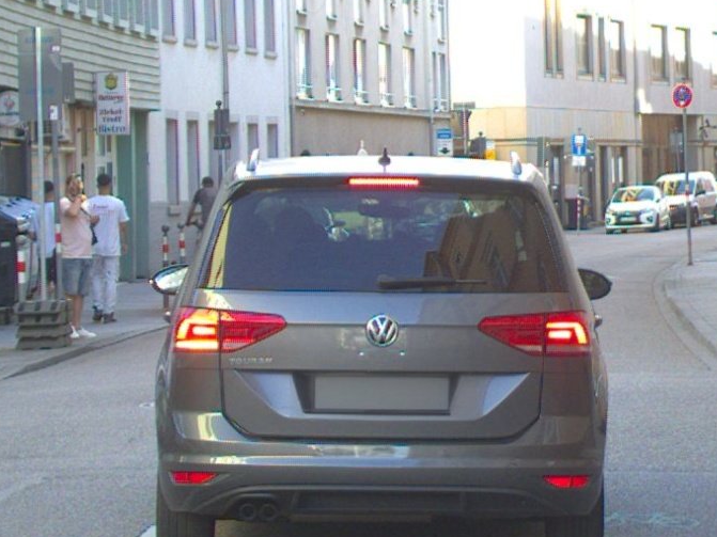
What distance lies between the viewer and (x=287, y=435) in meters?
13.7

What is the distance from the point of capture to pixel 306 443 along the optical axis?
13.7 meters

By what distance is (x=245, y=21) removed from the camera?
7319 centimetres

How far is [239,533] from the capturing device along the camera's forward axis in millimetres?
13796

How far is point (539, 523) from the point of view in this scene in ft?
45.0

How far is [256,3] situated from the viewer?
7370 centimetres

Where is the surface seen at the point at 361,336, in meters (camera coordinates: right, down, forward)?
(0.01, 0.25, 13.66)

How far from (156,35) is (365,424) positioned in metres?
48.3

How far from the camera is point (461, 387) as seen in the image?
13.7 m

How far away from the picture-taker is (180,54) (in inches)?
2524

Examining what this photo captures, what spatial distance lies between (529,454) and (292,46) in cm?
6416

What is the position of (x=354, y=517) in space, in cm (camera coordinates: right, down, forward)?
(-2, 92, 1368)

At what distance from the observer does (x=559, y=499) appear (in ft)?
44.7

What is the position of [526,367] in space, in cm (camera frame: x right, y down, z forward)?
(63, 37, 1368)
